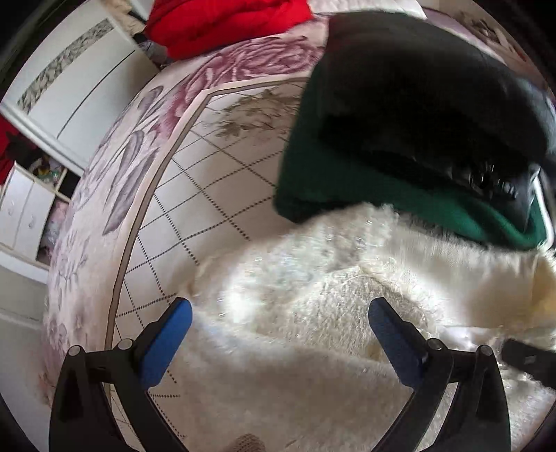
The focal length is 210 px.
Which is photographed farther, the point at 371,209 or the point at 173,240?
the point at 173,240

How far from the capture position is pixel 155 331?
0.243 ft

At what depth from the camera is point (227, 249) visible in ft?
0.667

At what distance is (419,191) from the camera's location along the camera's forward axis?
98 mm

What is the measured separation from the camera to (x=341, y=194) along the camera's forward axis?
112 mm

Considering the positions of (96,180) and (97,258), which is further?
(96,180)

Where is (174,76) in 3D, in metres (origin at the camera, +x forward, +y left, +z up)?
(0.516, 0.342, 0.559)

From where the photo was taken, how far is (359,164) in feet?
0.346

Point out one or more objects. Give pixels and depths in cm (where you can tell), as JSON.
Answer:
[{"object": "floral bedspread", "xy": [215, 167], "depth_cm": 25.1}, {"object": "black garment", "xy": [417, 87]}, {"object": "red garment", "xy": [226, 21]}, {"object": "fluffy white garment", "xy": [312, 313]}]

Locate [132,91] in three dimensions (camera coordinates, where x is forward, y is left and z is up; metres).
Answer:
(0.953, 0.962, 1.010)

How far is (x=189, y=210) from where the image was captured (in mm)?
240

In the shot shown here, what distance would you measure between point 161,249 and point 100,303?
0.553 ft

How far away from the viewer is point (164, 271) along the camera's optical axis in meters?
0.221

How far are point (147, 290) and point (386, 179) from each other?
25.9 centimetres

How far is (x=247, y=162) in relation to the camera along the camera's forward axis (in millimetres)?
237

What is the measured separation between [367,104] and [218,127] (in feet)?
0.860

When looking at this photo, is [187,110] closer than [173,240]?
No

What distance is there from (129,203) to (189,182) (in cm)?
14.2
